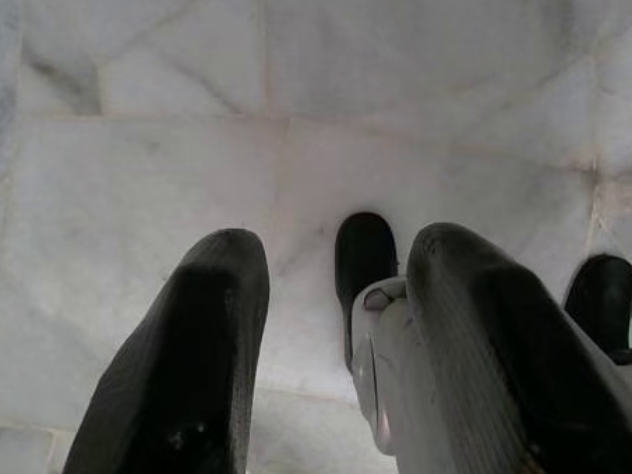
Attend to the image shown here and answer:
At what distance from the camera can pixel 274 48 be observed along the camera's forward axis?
66.9cm

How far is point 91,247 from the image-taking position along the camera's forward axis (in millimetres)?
685

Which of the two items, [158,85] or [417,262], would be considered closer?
[417,262]

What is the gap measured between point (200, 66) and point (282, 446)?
473mm

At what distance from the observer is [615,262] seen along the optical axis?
0.691 meters

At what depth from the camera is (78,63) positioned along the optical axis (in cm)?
66.9

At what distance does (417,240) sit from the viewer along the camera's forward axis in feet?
0.399

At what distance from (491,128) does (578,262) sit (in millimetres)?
192

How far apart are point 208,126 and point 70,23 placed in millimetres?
212

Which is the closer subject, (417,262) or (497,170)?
(417,262)

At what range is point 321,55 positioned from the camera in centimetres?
67.1

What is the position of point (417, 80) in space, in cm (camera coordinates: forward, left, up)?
(67.5, -12.1, 18.8)

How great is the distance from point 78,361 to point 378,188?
425mm

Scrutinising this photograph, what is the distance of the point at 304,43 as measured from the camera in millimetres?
669

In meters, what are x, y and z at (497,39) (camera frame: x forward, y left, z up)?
(0.674, -0.217, 0.237)

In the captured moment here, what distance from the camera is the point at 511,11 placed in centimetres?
67.3

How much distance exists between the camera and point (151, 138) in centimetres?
67.5

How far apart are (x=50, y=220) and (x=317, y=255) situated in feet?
1.080

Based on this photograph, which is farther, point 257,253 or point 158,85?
point 158,85

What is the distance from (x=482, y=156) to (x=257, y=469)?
46.7 cm

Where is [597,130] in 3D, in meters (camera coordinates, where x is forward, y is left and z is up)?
(0.685, -0.337, 0.128)
